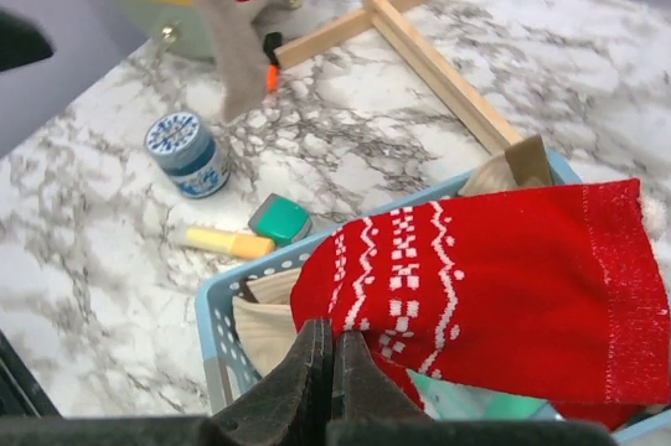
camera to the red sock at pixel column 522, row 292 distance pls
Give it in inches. 5.6 inches
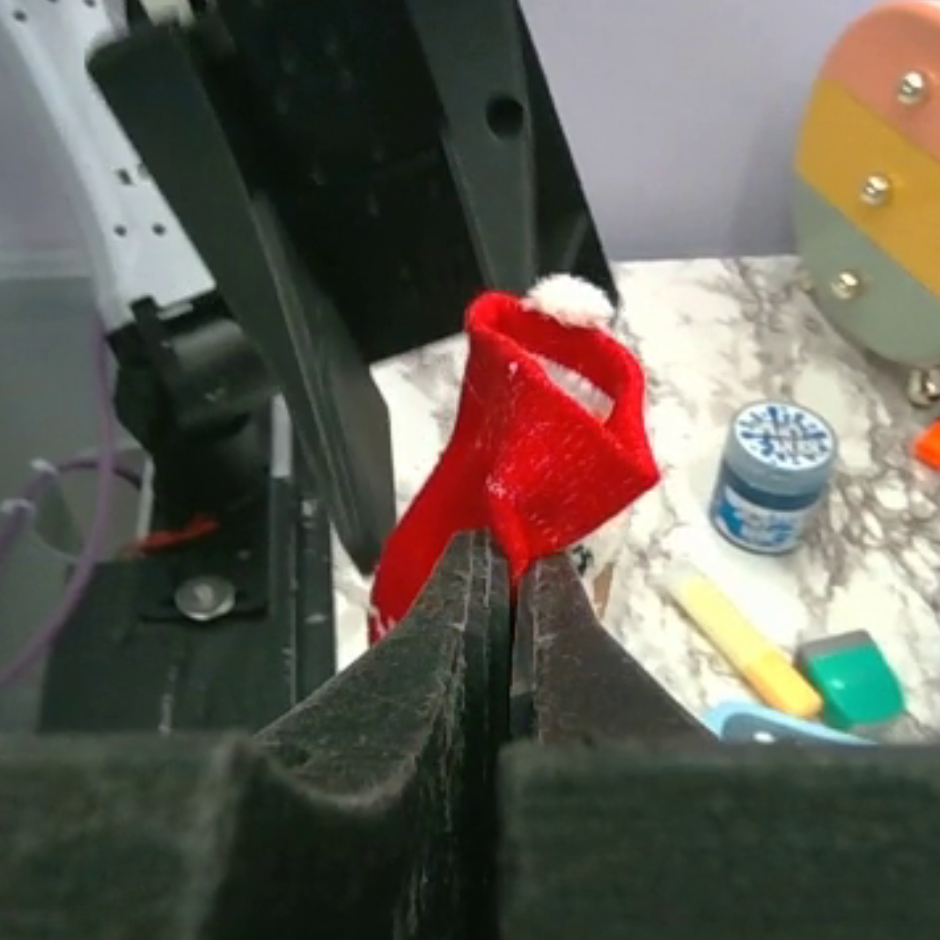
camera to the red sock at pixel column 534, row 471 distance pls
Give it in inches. 5.6 inches
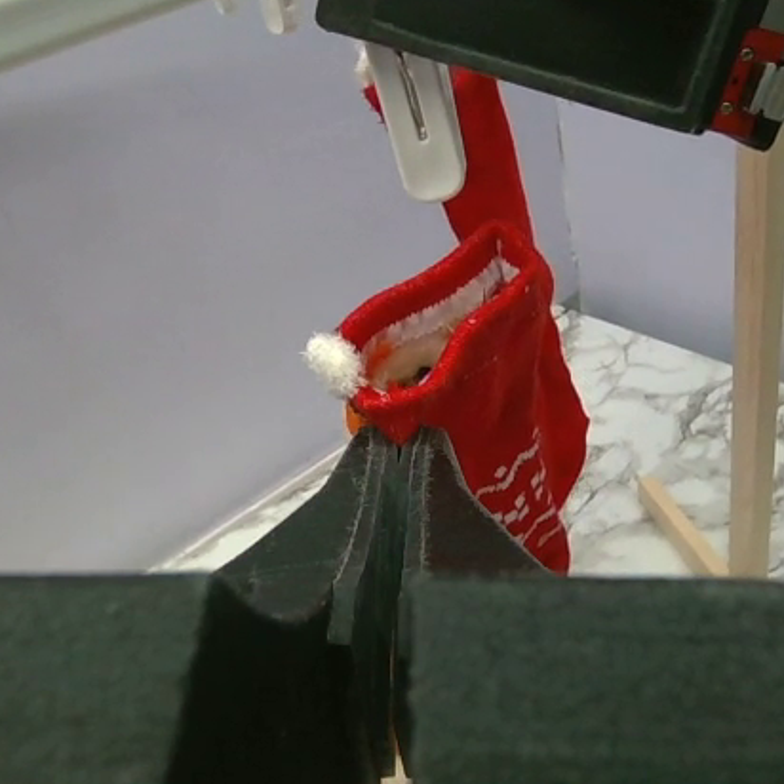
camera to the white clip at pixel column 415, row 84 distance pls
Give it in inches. 6.5 inches
